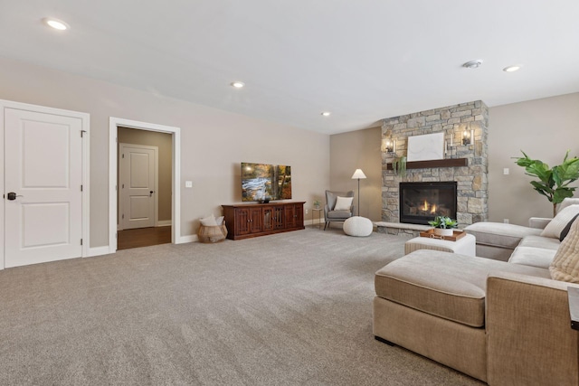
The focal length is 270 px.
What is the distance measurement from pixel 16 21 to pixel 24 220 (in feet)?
7.49

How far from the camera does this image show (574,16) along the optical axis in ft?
8.09

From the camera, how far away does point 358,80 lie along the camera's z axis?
3936 mm

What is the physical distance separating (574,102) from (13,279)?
26.7 ft

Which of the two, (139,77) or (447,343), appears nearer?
(447,343)

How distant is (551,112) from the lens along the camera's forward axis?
15.1 ft

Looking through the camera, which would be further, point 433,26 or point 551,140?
point 551,140

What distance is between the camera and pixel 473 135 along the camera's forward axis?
16.1 feet

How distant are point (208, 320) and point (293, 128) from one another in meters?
5.52

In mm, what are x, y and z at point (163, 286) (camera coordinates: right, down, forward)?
(-1270, 938, 2719)

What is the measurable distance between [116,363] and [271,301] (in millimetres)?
1159

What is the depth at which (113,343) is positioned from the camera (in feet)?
5.62

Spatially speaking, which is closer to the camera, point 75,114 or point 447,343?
point 447,343

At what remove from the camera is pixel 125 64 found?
3.39m

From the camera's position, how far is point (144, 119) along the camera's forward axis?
4.39 m

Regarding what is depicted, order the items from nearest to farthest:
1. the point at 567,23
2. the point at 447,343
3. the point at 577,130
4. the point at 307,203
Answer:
the point at 447,343, the point at 567,23, the point at 577,130, the point at 307,203

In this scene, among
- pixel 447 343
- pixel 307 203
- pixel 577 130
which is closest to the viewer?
pixel 447 343

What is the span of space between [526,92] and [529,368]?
492 cm

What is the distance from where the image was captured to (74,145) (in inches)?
148

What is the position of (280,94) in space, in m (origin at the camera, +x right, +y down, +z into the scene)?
(-0.14, -1.64, 4.50)

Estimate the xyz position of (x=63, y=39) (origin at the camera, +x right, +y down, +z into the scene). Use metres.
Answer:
(-2.38, -1.62, 2.84)

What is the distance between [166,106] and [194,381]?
4402 millimetres

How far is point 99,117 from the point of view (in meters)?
3.95
